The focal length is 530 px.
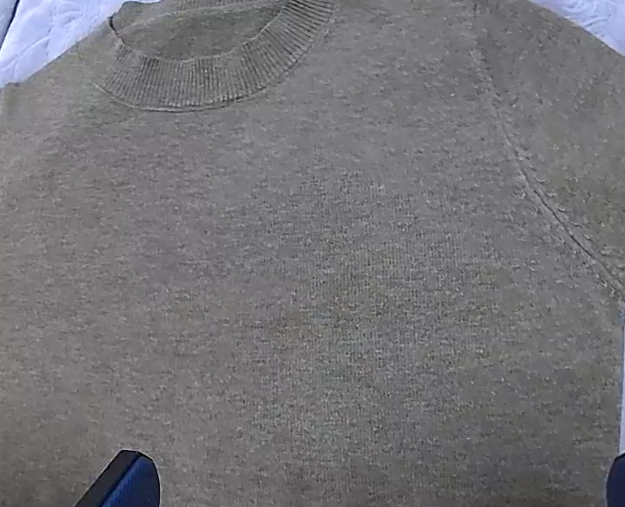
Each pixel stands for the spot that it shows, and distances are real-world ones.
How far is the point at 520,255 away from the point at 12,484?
1.004ft

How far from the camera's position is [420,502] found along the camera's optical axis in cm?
21.1

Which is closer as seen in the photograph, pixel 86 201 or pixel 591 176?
pixel 591 176

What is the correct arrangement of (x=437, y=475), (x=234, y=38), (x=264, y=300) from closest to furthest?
(x=437, y=475) < (x=264, y=300) < (x=234, y=38)

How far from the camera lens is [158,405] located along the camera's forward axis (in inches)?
9.75

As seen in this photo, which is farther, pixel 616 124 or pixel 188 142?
pixel 188 142

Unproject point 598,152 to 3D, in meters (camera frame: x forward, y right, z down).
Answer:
(0.237, 0.143, -0.054)

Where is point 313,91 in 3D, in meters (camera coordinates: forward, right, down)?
(0.281, -0.001, -0.089)

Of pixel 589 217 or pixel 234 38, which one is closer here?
pixel 589 217

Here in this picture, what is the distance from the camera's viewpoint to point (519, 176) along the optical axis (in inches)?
9.66

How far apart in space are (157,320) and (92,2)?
0.813ft

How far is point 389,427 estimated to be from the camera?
8.81 inches

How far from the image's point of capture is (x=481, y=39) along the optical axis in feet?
0.869

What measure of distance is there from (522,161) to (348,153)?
0.290 ft

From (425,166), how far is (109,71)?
20.3cm

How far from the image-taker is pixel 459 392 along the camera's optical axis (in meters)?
0.223

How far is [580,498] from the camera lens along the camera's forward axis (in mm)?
194

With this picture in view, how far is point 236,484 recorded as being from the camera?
22.8cm

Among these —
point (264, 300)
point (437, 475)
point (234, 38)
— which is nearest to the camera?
point (437, 475)

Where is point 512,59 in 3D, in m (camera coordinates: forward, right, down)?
(0.261, 0.106, -0.109)

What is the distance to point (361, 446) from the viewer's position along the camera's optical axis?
224 millimetres

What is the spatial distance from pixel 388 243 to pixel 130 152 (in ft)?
0.518

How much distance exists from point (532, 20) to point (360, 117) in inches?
4.52
